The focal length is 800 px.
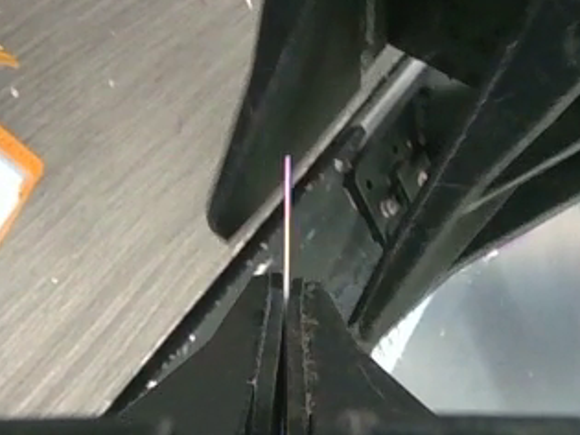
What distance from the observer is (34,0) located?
0.332m

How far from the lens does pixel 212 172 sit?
1.316 ft

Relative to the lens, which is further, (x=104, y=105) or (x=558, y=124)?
(x=104, y=105)

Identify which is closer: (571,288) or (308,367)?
(308,367)

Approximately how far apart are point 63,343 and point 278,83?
0.195 meters

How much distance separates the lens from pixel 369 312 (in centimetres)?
17.3

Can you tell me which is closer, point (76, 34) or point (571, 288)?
point (76, 34)

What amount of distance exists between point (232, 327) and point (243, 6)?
346mm

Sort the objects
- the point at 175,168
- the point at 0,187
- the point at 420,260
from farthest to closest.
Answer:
1. the point at 175,168
2. the point at 0,187
3. the point at 420,260

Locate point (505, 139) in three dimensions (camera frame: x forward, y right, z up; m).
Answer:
(0.158, 0.043, 0.016)

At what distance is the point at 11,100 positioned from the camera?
320mm

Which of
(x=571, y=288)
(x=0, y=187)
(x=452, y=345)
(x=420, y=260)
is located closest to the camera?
(x=420, y=260)

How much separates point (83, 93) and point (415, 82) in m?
0.265

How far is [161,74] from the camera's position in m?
0.381

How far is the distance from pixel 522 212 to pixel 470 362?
0.401 metres

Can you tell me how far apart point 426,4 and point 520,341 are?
49.2 cm

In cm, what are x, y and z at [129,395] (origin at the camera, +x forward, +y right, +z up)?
(35.2, -7.0, -7.8)

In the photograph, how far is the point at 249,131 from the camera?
183 mm

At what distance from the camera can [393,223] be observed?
0.502 metres

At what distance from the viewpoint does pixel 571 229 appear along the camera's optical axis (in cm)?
74.6

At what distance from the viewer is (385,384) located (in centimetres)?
9.0

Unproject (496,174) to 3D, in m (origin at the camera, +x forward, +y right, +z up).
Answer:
(0.165, 0.043, 0.009)

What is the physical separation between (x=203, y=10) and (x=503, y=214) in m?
0.256
